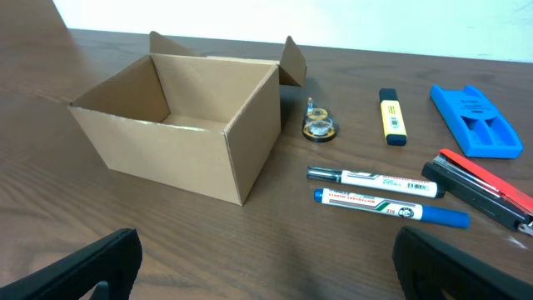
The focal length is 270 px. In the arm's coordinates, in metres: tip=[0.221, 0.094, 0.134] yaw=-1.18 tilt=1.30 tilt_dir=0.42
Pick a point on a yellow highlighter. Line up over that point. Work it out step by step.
Yellow highlighter: at (391, 112)
Spot straight below the gripper: below the image
Error right in the image ≈ 0.162 m
Error up in the image ≈ 0.265 m
Image right, in the arm's axes = (cos(yaw), sin(yaw)) = (cos(-1.18), sin(-1.18)) = (0.381, -0.925)
Image up, in the arm's axes = (-sin(yaw), cos(yaw)) = (0.925, 0.381)
Move = error right × image right + error up × image up = 0.162 × (0.381, -0.925) + 0.265 × (0.925, 0.381) = (0.307, -0.049) m
Target = tip + move = (0.221, 0.094) + (0.307, -0.049) = (0.528, 0.045) m
Length of the move = √(0.307² + (-0.049)²) = 0.311 m
Lined up before moving (within 0.02 m)? 0.311 ≥ 0.02, so no
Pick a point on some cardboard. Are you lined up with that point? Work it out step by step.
Cardboard: at (178, 119)
Spot straight below the gripper: below the image
Error right in the image ≈ -0.149 m
Error up in the image ≈ 0.303 m
Image right, in the arm's axes = (cos(yaw), sin(yaw)) = (cos(-1.18), sin(-1.18)) = (0.381, -0.925)
Image up, in the arm's axes = (-sin(yaw), cos(yaw)) = (0.925, 0.381)
Move = error right × image right + error up × image up = -0.149 × (0.381, -0.925) + 0.303 × (0.925, 0.381) = (0.224, 0.253) m
Target = tip + move = (0.221, 0.094) + (0.224, 0.253) = (0.445, 0.347) m
Length of the move = √(0.224² + 0.253²) = 0.338 m
Lined up (within 0.02 m)? 0.338 ≥ 0.02, so no
